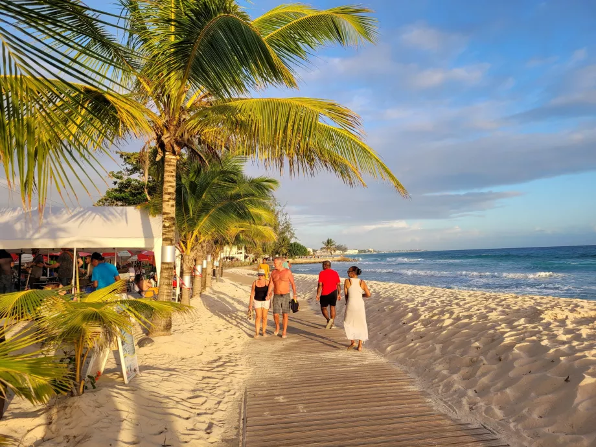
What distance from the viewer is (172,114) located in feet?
21.0

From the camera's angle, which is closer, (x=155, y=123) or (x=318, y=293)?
(x=155, y=123)

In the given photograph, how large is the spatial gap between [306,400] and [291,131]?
341 cm

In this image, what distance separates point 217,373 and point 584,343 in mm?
4753

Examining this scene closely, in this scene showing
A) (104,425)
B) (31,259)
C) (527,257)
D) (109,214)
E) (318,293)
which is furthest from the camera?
(527,257)

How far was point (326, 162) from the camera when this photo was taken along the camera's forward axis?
5.83 meters

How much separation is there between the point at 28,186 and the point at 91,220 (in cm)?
981

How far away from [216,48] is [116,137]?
388 cm

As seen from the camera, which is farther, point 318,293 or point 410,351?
point 318,293

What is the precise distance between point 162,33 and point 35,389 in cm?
506

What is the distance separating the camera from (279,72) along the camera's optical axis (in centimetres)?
467

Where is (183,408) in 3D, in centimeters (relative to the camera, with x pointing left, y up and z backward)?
(119, -193, -401)

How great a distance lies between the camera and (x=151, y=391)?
4.27 metres

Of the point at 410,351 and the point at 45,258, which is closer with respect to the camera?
the point at 410,351

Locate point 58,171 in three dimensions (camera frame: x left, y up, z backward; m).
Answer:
(1.39, 0.30, -2.22)

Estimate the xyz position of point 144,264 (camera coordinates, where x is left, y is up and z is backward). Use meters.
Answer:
(10.13, -2.72, -25.38)

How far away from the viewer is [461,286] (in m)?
25.0

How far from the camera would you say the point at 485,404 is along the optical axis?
156 inches

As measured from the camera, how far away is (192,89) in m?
6.30

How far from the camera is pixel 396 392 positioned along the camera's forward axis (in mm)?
4484

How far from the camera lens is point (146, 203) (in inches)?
458

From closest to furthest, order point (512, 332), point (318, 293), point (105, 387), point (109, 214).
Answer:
1. point (105, 387)
2. point (512, 332)
3. point (318, 293)
4. point (109, 214)

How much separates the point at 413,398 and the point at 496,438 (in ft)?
3.56
